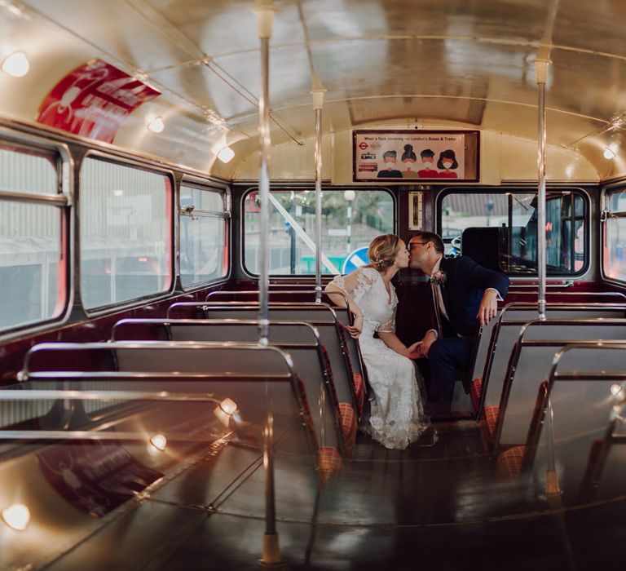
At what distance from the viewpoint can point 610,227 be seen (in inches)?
279

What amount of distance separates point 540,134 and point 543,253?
700mm

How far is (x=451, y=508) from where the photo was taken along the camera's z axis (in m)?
3.23

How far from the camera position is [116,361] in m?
4.02

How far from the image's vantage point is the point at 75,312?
4168 mm

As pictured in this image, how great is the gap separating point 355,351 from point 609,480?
251 centimetres

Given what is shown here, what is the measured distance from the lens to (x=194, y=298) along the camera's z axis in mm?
6324

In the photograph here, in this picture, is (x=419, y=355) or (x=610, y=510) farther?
(x=419, y=355)

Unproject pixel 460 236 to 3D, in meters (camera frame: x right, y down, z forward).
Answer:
(1.38, -0.46, 7.19)

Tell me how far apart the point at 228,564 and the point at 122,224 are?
2.81 meters

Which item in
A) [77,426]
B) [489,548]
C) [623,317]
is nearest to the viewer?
[489,548]

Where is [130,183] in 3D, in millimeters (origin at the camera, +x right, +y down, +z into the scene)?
(-1196, -663, 5059)

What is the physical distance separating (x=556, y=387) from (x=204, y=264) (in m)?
4.02

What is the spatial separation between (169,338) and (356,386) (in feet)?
4.50

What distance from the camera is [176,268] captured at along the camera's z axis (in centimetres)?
595

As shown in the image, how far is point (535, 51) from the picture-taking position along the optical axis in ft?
13.9

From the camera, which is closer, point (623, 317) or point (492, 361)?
point (492, 361)

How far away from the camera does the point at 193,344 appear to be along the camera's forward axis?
3.49m

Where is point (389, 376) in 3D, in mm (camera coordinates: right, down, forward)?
(547, 652, 5555)

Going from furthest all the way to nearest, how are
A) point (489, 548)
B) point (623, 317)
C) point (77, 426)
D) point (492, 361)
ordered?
point (623, 317)
point (492, 361)
point (77, 426)
point (489, 548)

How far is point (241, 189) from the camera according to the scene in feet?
24.3

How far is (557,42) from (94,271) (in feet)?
9.19
